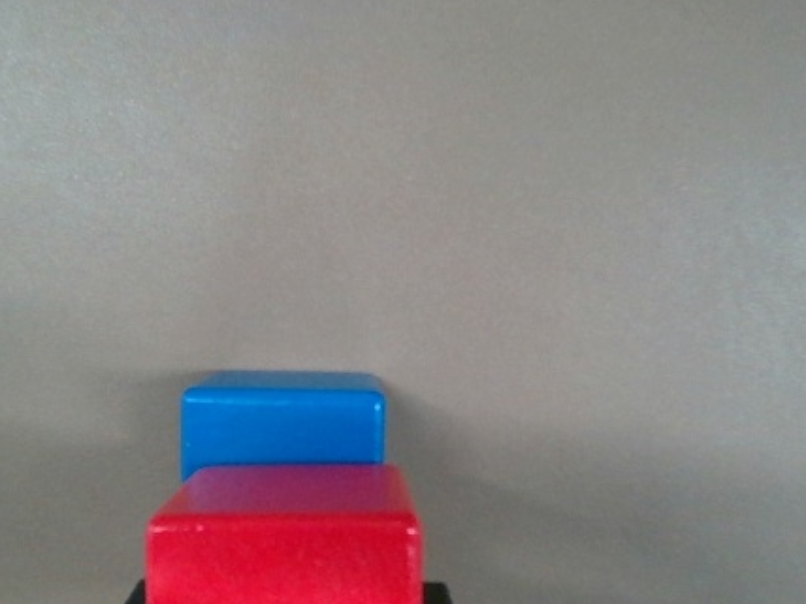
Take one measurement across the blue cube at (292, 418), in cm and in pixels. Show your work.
True size ≈ 5.1 cm
Opposite edges: (181, 428), (387, 410)
Size in the image = √((387 - 181)² + (428 - 410)²) = 207 px
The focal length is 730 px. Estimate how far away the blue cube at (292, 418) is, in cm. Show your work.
Depth = focal length · true size / size in the image = 730 · 5.1 / 207 = 18.0 cm
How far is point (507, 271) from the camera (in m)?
0.22
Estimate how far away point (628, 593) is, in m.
0.23
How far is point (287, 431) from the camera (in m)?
0.18
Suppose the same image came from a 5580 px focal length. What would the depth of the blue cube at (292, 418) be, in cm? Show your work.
Depth = focal length · true size / size in the image = 5580 · 5.1 / 207 = 137.5 cm
